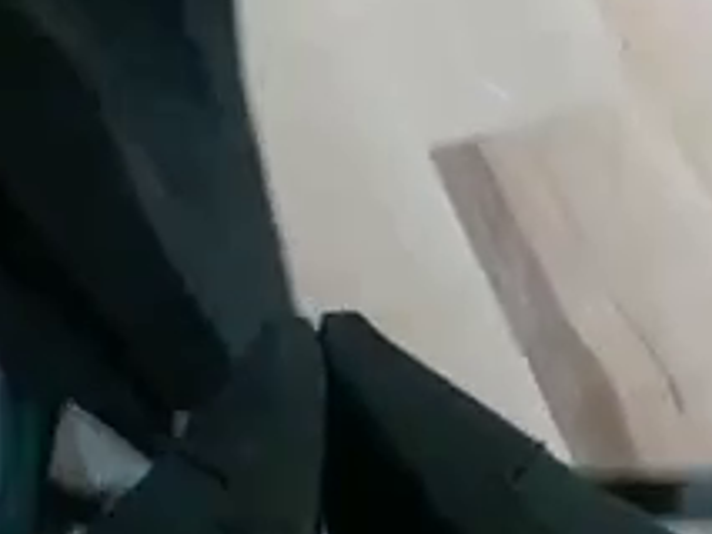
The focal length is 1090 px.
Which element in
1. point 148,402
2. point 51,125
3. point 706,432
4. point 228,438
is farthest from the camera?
point 706,432

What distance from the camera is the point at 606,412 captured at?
0.176 m

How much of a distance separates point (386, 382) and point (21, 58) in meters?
0.050

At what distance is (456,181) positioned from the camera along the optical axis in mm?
189

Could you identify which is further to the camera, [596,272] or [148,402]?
[596,272]

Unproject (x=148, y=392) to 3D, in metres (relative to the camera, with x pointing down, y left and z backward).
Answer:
(0.015, 0.025, -0.129)

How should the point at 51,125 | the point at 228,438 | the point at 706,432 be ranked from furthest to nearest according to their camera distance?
the point at 706,432
the point at 51,125
the point at 228,438

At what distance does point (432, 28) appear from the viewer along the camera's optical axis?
201 millimetres

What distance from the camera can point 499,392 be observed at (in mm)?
175

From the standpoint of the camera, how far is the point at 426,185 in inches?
7.38

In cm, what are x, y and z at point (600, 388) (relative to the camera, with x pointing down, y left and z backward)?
(1.9, -3.7, -17.8)

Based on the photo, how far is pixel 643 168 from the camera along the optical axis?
195mm

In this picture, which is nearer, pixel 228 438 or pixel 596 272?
pixel 228 438

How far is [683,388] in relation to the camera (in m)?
0.180

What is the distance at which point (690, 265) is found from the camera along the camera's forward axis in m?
0.189

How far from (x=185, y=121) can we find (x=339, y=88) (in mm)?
76

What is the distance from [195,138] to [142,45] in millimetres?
12

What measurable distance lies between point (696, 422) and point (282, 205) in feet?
0.239

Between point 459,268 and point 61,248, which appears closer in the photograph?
point 61,248

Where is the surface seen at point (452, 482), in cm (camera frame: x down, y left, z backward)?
(1.4, -0.6, -7.3)

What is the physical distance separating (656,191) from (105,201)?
0.113 meters

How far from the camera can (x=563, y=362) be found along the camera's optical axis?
17.9 cm
